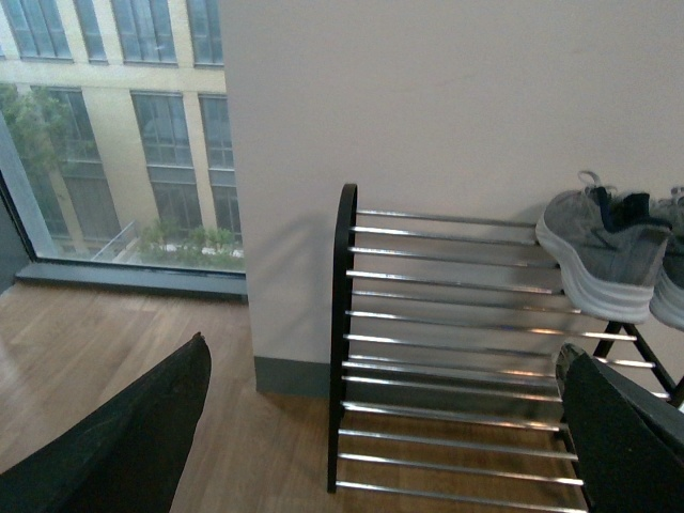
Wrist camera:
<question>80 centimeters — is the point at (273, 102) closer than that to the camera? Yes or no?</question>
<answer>Yes.</answer>
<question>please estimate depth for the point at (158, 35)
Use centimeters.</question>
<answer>~96.0 centimeters.</answer>
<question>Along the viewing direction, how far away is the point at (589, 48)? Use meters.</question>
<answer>~0.481 meters.</answer>
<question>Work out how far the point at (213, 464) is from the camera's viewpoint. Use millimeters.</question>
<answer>~781 millimeters.</answer>
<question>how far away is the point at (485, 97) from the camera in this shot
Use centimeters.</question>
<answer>~52.0 centimeters.</answer>
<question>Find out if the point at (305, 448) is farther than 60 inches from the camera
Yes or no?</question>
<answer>No.</answer>
